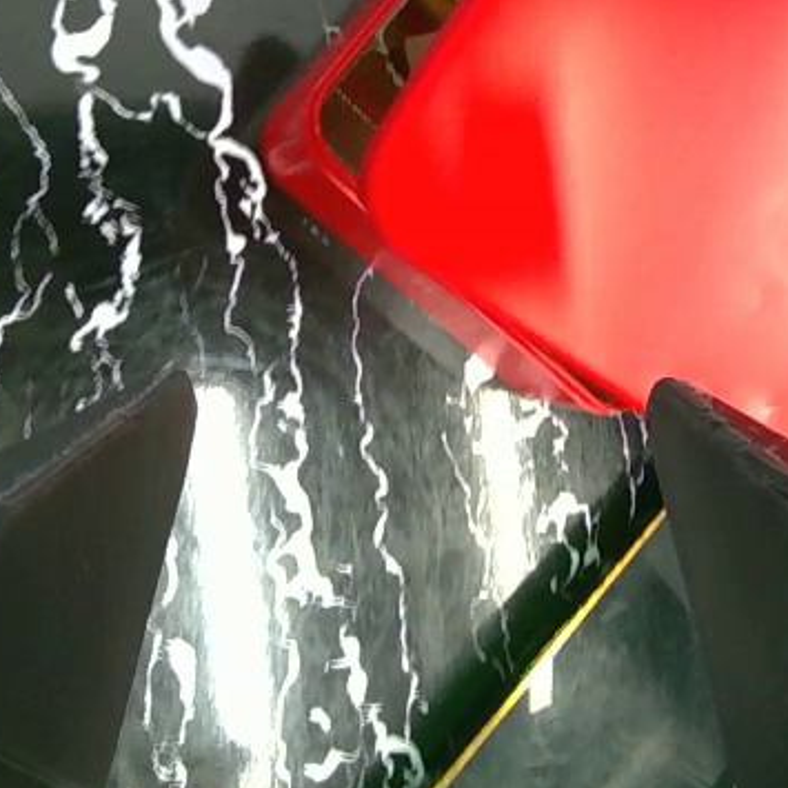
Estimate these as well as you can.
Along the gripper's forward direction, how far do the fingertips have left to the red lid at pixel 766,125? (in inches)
3.2 in.

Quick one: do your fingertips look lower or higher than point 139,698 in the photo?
Higher.

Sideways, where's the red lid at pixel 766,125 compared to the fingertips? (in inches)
Right: 3.2 in.

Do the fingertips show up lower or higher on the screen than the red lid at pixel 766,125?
Lower.

